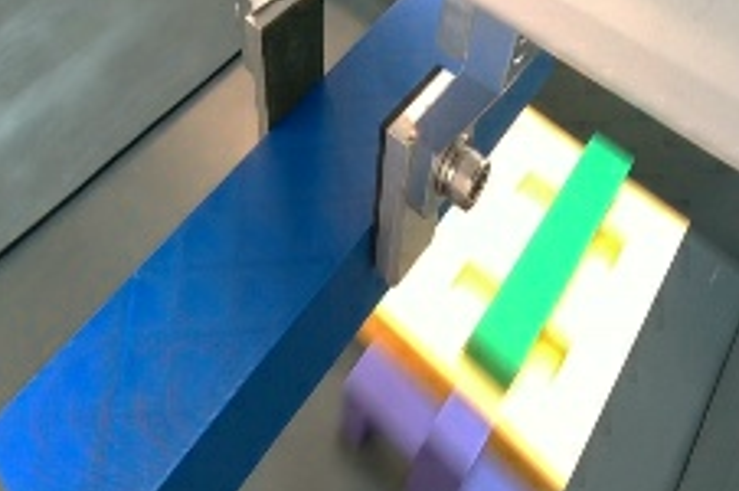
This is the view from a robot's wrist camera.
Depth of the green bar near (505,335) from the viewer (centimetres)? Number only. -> 36.3
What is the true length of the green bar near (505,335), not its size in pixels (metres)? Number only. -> 0.205
